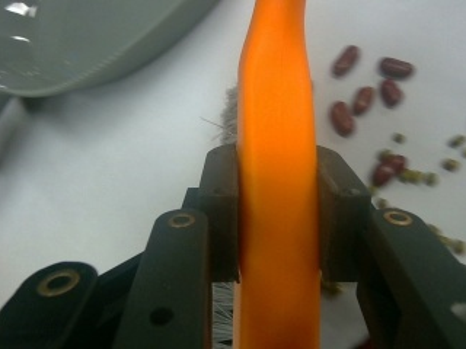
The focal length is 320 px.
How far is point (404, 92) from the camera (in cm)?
13.8
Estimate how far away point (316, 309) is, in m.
0.085
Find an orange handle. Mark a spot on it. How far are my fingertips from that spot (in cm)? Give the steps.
Where the fingertips would meet: pixel (271, 198), depth ≈ 11.2 cm
Orange handle: pixel (278, 288), depth ≈ 8.2 cm
Ahead = object depth − fingertip depth = 8.2 − 11.2 = -3.0 cm
Right of the fingertips ≈ -0.1 cm
Down from the fingertips ≈ 2.1 cm
Straight-line distance = √(ahead² + right² + down²) = √((-3.0)² + (-0.1)² + 2.1²) = 3.7 cm
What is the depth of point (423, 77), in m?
0.137
